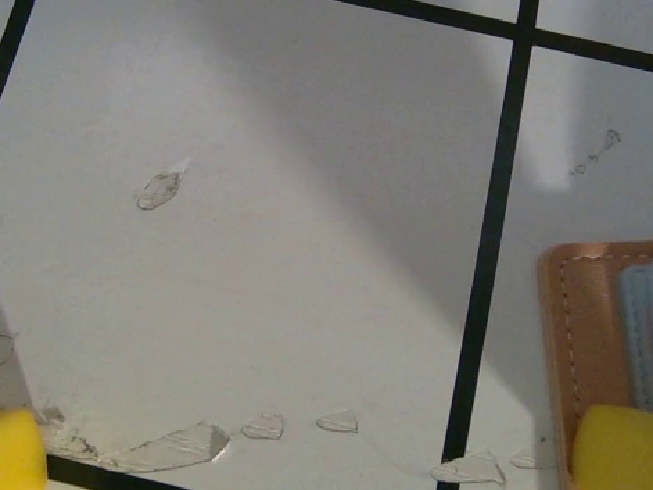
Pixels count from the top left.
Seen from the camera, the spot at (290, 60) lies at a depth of 0.108 m.
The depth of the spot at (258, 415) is 0.096 m.
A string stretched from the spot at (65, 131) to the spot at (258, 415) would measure 0.065 m.
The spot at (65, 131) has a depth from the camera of 0.102 m.
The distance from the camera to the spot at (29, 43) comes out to 0.105 m.
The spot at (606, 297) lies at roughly 0.103 m from the camera.
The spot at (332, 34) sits 0.109 m from the camera.
